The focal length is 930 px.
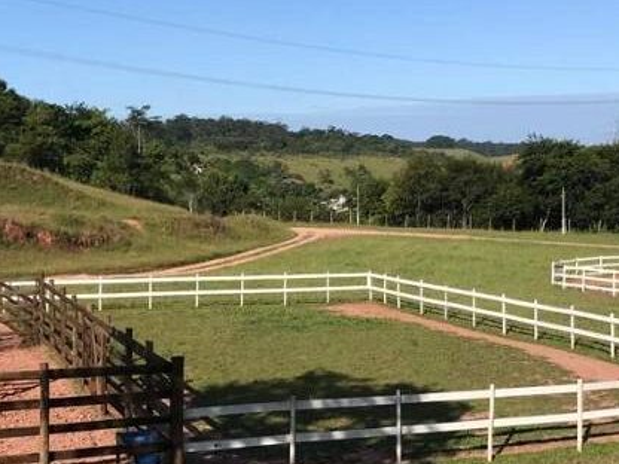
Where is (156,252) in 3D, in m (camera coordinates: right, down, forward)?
(-7.98, 1.06, 49.21)

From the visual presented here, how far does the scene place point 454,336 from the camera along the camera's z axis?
2161 centimetres

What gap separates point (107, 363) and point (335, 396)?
142 inches

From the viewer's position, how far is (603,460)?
35.1 ft

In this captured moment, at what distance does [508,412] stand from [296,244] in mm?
43204

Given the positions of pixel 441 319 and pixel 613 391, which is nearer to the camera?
pixel 613 391

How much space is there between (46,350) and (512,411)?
34.6ft

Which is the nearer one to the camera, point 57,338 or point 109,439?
point 109,439

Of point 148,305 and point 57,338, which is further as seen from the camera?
point 148,305

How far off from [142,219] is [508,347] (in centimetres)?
3897

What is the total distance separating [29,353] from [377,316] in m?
9.92

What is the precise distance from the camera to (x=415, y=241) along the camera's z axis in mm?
56728

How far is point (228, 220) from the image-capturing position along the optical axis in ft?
204

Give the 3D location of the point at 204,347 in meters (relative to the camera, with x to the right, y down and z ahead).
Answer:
(-2.26, 2.50, 20.22)

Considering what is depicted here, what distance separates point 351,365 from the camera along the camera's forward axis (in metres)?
17.6

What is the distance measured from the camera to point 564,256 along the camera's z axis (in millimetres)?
47197

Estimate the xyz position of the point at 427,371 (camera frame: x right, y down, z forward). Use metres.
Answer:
(2.17, 2.56, 17.05)

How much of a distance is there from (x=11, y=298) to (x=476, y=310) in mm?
11468

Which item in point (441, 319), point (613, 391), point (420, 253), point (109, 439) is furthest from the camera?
point (420, 253)

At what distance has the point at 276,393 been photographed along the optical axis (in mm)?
14995

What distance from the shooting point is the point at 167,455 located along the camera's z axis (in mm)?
9679

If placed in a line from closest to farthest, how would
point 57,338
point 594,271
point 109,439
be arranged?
1. point 109,439
2. point 57,338
3. point 594,271

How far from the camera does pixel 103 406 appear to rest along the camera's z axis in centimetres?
1267
